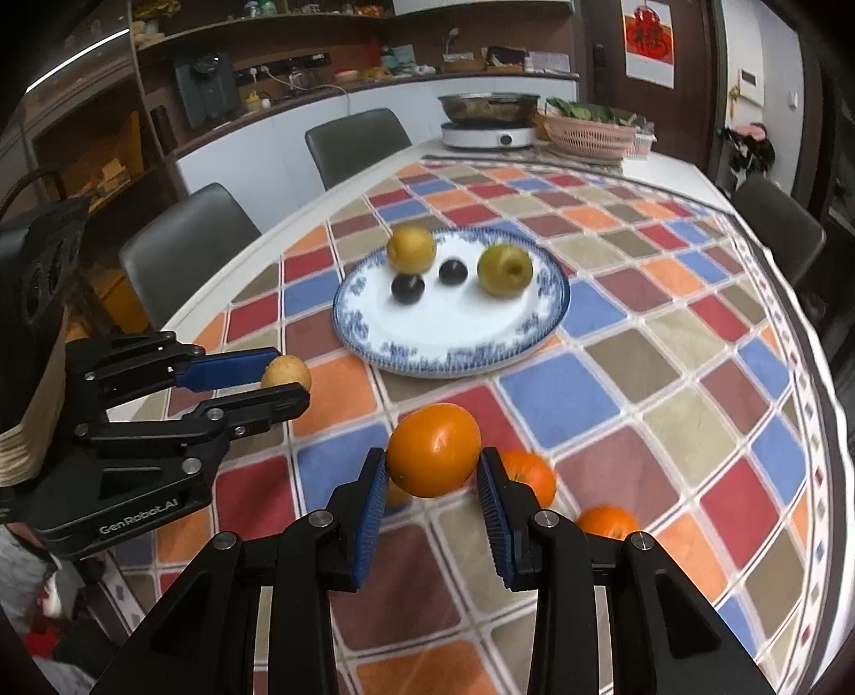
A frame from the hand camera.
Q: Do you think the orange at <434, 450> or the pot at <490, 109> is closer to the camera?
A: The orange
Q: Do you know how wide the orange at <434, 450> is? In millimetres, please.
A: Around 34 mm
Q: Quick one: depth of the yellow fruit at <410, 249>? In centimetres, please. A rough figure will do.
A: Around 30 cm
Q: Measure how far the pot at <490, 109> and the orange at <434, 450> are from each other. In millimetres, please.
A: Around 778 mm
